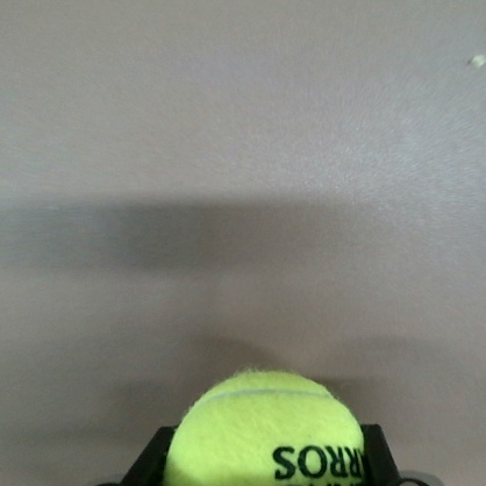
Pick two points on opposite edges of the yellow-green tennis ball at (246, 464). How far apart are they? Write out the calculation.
Actual size ≈ 5.4 cm
Opposite edges: (166, 464), (363, 464)
Size in pixels = 363 − 166 = 197 px
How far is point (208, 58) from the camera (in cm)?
17.4
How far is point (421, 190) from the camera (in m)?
0.18
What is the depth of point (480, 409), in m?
0.20
